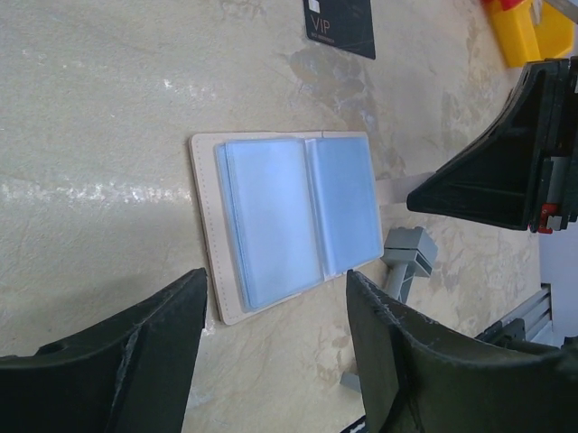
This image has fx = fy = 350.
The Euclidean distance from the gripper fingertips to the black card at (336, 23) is 216 mm.
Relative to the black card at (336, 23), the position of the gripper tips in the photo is lower.
